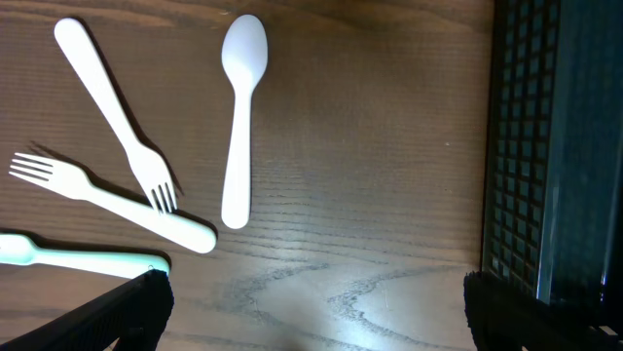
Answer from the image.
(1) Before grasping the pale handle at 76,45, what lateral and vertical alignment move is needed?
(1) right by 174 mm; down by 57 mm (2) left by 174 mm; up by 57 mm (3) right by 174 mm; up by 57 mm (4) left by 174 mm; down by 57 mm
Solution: 2
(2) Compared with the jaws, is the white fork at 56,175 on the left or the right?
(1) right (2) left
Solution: 2
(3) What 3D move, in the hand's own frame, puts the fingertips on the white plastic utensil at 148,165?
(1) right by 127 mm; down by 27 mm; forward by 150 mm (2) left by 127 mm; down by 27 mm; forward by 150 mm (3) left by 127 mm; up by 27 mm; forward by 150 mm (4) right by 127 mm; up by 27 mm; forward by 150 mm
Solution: 2
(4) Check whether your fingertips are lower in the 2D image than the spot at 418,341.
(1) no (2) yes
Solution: 1
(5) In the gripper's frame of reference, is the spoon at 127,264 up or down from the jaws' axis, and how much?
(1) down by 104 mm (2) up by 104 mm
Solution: 1
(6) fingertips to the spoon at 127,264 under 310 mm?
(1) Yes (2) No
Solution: 1
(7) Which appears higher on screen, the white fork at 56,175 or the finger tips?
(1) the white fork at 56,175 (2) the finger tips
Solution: 1
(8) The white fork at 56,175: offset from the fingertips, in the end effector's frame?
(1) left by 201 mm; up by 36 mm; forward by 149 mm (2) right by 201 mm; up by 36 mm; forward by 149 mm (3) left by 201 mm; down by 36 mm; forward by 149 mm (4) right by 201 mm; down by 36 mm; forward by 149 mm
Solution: 3
